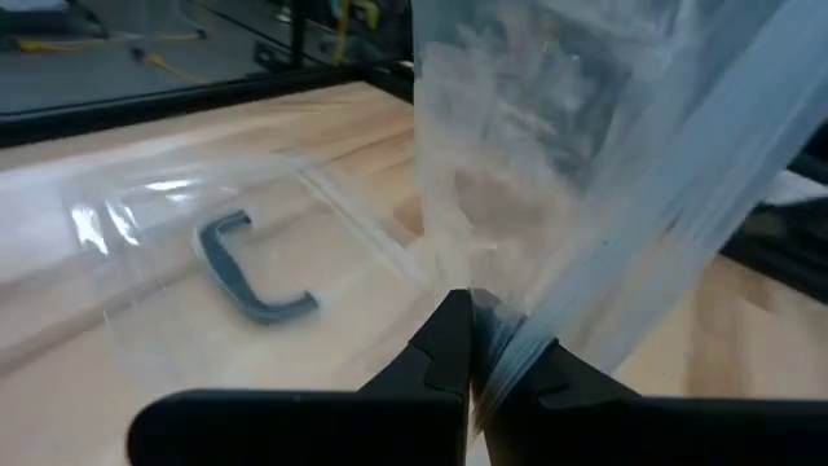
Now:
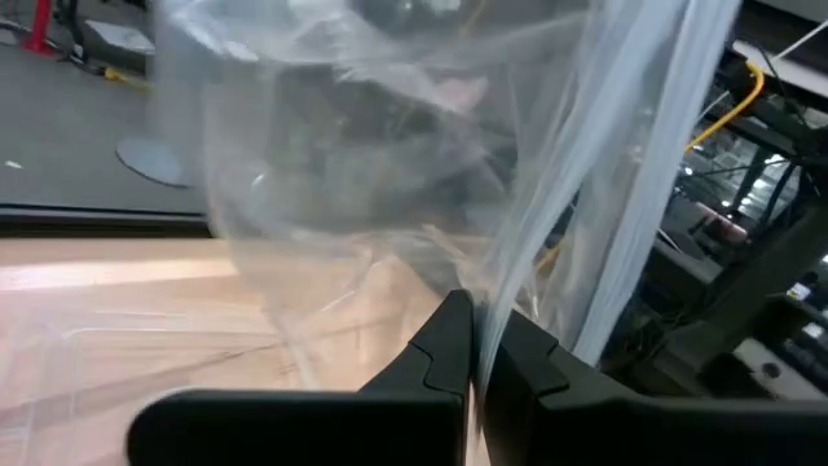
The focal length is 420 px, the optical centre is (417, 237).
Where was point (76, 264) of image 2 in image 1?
[79, 155]
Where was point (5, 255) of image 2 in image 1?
[12, 160]
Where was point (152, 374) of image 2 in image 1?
[186, 214]
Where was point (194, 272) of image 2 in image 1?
[188, 140]
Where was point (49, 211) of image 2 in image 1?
[28, 116]
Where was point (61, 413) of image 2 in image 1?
[125, 250]
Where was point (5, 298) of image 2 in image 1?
[33, 188]
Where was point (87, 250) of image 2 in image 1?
[82, 144]
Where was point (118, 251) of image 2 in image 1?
[111, 139]
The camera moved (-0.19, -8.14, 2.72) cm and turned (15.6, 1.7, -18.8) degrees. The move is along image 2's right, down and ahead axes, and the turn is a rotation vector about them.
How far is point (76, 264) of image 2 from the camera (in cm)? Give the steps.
Match in image 1: (79, 155)
Lens distortion: small
With the camera's turn undone = (79, 155) rotated by (-15.6, -1.7, 18.8) degrees = (101, 164)
Parallax in y = 164 - 264 = -100 px
Pixels from centre = 164 - 237 = -73 px
Depth = (focal length * move down - pixels from centre * move ahead) / parallax = (420 * (-8.14) - (-73) * 2.72) / (-100) = (-3418.8 - (-198.56)) / (-100) = -3220.24 / (-100) = 32.2 cm
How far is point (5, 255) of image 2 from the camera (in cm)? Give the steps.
Match in image 1: (12, 160)
Lens distortion: small
With the camera's turn undone = (12, 160) rotated by (-15.6, -1.7, 18.8) degrees = (38, 148)
Parallax in y = 148 - 255 = -107 px
Pixels from centre = 148 - 237 = -89 px
Depth = (focal length * move down - pixels from centre * move ahead) / parallax = (420 * (-8.14) - (-89) * 2.72) / (-107) = (-3418.8 - (-242.08)) / (-107) = -3176.72 / (-107) = 29.7 cm
